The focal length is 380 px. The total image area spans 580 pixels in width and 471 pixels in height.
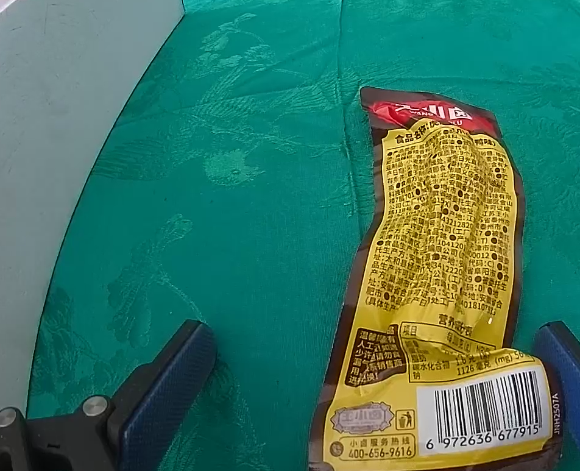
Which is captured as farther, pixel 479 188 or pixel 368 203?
pixel 368 203

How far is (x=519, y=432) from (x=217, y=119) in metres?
0.179

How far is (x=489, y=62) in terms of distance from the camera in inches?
6.94

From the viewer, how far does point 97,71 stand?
0.574ft

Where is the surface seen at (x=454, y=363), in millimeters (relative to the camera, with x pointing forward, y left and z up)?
(88, -42, -35)

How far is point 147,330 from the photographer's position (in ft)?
0.412

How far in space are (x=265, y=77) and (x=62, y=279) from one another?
0.147 meters

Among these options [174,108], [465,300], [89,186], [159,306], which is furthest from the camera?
[174,108]

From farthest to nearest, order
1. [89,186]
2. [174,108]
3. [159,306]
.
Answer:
[174,108] > [89,186] > [159,306]

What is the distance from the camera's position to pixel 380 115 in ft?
0.493

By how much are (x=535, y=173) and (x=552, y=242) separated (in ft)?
0.114

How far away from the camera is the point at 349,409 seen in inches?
3.51

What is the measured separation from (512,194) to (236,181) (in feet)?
0.356

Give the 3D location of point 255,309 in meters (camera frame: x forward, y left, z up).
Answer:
(0.123, 0.012, -0.024)

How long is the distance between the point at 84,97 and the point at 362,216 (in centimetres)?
15.5

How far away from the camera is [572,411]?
6.7 centimetres

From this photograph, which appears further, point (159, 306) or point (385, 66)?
point (385, 66)

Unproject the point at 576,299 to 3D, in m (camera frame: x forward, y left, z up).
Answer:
(0.099, -0.095, -0.024)

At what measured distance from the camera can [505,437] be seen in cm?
6.9

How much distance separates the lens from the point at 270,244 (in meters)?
0.135

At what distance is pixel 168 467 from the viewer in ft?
0.324

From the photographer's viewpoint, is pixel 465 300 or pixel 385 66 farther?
pixel 385 66

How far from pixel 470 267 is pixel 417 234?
2.0 centimetres
